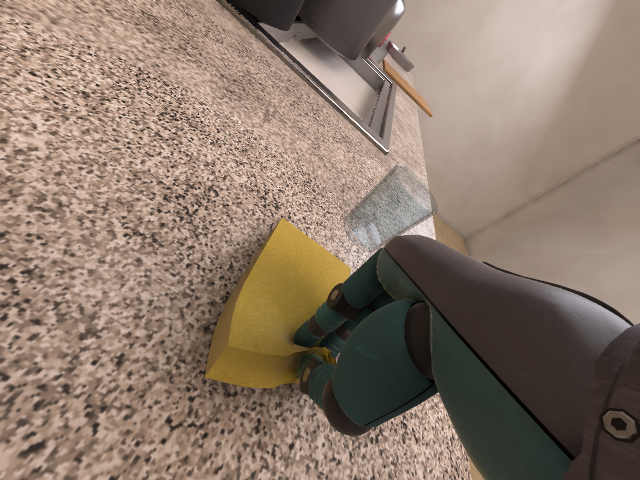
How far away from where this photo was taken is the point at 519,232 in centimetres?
292.1

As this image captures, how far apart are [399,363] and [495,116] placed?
3.335 metres

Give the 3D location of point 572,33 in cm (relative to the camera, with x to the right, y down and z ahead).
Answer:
(206.1, -168.6, 216.3)

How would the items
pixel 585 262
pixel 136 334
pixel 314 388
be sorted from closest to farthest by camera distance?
pixel 314 388
pixel 136 334
pixel 585 262

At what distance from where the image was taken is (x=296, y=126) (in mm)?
399

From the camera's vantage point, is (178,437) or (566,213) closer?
(178,437)

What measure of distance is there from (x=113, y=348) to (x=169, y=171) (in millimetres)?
139

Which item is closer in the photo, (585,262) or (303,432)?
(303,432)

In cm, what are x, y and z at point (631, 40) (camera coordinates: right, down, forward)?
(248.0, -158.8, 210.9)

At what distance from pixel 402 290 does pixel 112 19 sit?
15.65 inches

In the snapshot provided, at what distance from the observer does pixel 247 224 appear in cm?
23.7

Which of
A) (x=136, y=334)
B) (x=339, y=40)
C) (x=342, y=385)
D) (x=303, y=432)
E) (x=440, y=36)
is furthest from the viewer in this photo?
(x=440, y=36)

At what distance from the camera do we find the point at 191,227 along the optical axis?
202mm

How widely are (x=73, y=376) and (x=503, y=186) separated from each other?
12.182ft

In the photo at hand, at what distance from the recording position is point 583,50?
220.7 cm

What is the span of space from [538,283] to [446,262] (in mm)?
25

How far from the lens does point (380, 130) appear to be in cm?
66.1

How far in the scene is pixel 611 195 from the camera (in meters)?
2.365

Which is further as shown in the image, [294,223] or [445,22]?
[445,22]

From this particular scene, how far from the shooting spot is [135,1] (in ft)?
1.060

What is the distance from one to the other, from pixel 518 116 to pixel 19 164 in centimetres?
343.1

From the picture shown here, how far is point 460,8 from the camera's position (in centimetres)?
222.9

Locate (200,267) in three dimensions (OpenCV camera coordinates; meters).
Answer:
(-0.085, 0.020, 0.189)
